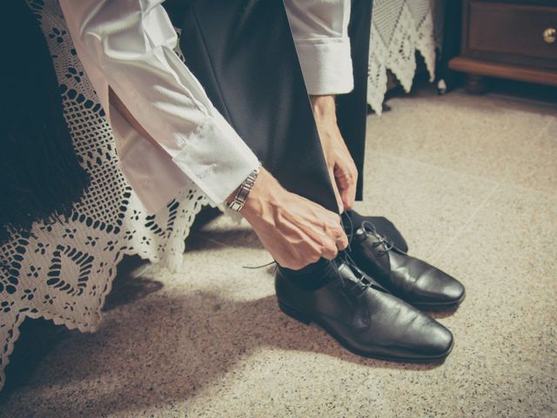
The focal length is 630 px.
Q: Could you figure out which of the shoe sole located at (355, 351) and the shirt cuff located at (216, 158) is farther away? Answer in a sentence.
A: That would be the shoe sole.
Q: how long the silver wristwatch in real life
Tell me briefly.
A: Looks like 6.5cm.
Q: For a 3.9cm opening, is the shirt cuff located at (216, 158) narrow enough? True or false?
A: false
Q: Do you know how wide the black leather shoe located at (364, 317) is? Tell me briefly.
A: 10.2cm or so.
